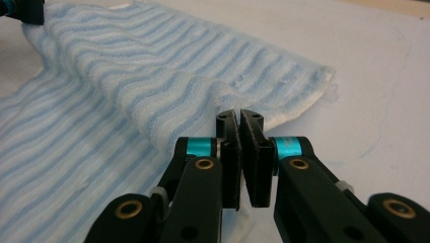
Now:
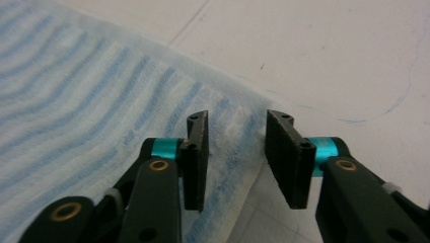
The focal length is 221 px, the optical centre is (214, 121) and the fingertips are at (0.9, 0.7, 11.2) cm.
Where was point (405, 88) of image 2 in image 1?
[376, 139]
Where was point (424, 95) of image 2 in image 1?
[391, 145]
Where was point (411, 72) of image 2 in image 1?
[381, 126]
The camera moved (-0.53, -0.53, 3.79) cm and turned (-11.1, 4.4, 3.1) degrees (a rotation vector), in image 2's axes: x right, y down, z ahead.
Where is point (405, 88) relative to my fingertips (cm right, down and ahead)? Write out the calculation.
Same point in image 1: (376, 139)
Lens distortion: small
Without the rotation = (376, 139) rotated by (11.1, -4.4, -3.1) degrees = (352, 88)
Disparity in x = 352 − 405 = -53 px
Pixels from centre = 352 − 214 = 138 px
Depth = (focal length × move right − pixels from centre × move ahead) ÷ disparity = (221 × (-0.53) − 138 × 3.79) ÷ (-53) = (-117.13 − 523.02) ÷ (-53) = -640.15 ÷ (-53) = 12.1 cm
Right of the camera = (x − centre x) × depth ÷ focal length = (405 − 214) × 12.1 ÷ 221 = 10.5 cm
Down from the camera = (y − centre y) × depth ÷ focal length = (88 − 121) × 12.1 ÷ 221 = -1.8 cm
From the fingertips = (right, down, depth) − fingertips = (10.5, -1.8, 12.1) − (0.9, 0.7, 11.2) = (9.6, -2.5, 0.9) cm
Between the fingers? no
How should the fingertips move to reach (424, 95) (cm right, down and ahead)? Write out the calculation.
Same point in image 1: (391, 145)
Lens distortion: small
Without the rotation = (391, 145) rotated by (11.1, -4.4, -3.1) degrees = (365, 93)
Disparity in x = 365 − 424 = -59 px
Pixels from centre = 365 − 214 = 151 px
Depth = (focal length × move right − pixels from centre × move ahead) ÷ disparity = (221 × (-0.53) − 151 × 3.79) ÷ (-59) = (-117.13 − 572.29) ÷ (-59) = -689.42 ÷ (-59) = 11.7 cm
Right of the camera = (x − centre x) × depth ÷ focal length = (424 − 214) × 11.7 ÷ 221 = 11.1 cm
Down from the camera = (y − centre y) × depth ÷ focal length = (95 − 121) × 11.7 ÷ 221 = -1.4 cm
From the fingertips = (right, down, depth) − fingertips = (11.1, -1.4, 11.7) − (0.9, 0.7, 11.2) = (10.2, -2.1, 0.5) cm
Between the fingers? no
